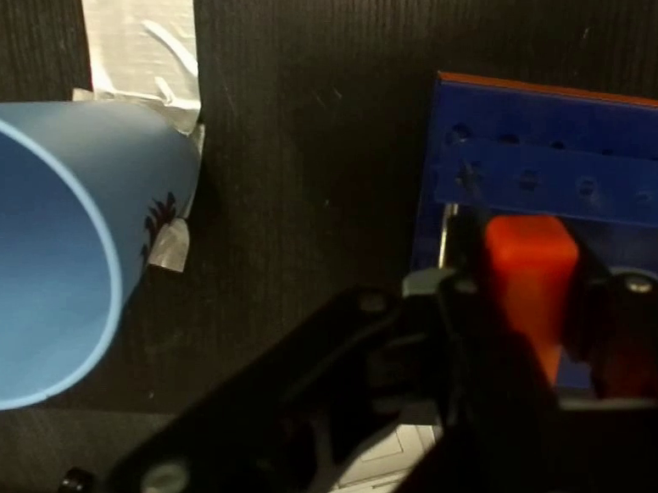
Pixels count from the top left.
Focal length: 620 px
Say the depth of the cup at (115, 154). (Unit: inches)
8.6
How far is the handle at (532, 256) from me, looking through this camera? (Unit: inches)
5.3
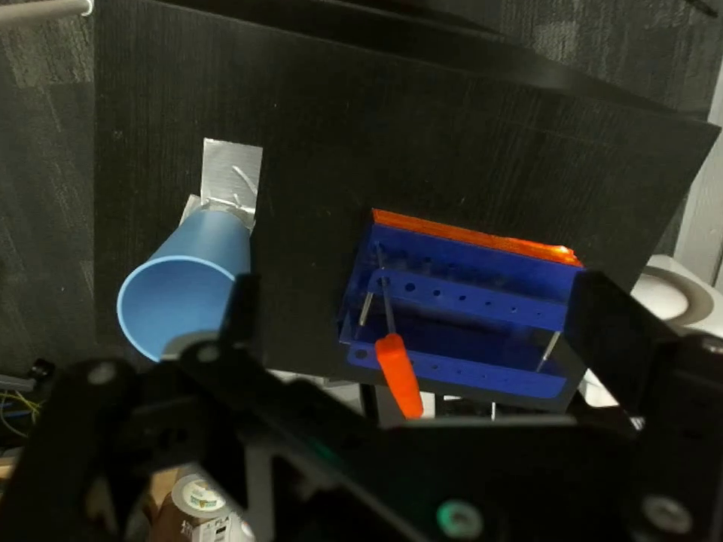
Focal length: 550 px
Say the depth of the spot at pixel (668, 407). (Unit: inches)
3.6
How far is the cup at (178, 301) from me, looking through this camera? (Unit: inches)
17.0
